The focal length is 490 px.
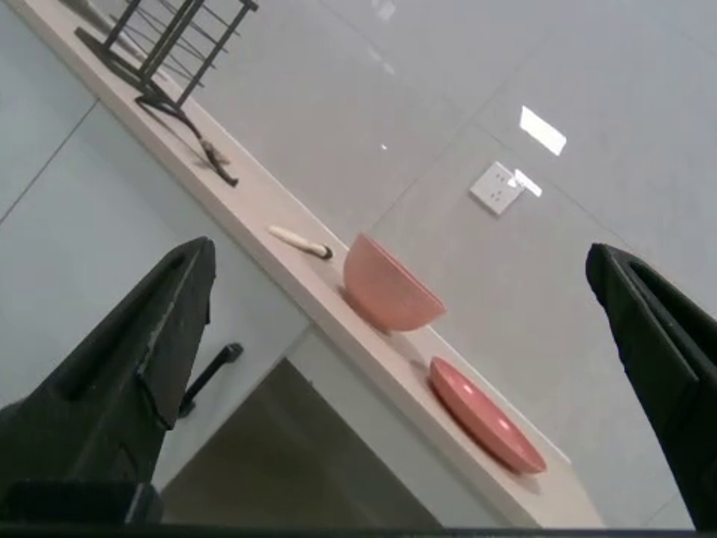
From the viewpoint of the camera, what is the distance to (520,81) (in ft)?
3.363

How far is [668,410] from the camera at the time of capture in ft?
0.293

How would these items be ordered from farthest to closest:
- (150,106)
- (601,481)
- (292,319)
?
1. (601,481)
2. (150,106)
3. (292,319)

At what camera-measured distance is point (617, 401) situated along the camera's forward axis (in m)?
0.929

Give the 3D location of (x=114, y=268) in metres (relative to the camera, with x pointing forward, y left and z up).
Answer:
(0.567, 0.280, 0.001)

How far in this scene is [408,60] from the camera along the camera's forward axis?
109.5cm

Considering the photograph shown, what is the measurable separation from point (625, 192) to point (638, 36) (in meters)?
0.319

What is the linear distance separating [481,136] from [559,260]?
306 mm

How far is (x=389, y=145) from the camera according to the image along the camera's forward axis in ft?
3.578

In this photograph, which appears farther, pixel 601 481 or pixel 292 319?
pixel 601 481

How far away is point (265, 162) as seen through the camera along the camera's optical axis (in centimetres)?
116.6

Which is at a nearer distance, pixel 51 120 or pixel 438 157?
pixel 51 120

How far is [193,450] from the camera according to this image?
0.520 metres

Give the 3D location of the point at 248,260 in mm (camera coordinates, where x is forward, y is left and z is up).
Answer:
(517, 115, 9)

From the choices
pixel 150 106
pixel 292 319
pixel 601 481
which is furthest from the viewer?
pixel 601 481

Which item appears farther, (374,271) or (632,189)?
(632,189)

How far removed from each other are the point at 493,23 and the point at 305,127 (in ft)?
1.548

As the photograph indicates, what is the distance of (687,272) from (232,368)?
2.816 feet

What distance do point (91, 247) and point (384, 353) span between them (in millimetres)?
363

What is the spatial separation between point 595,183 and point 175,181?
0.799 m

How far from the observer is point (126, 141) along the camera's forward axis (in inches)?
22.69

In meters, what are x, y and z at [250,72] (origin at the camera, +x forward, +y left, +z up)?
(1.199, 0.264, 0.479)

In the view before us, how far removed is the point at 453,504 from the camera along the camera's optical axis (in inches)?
17.48
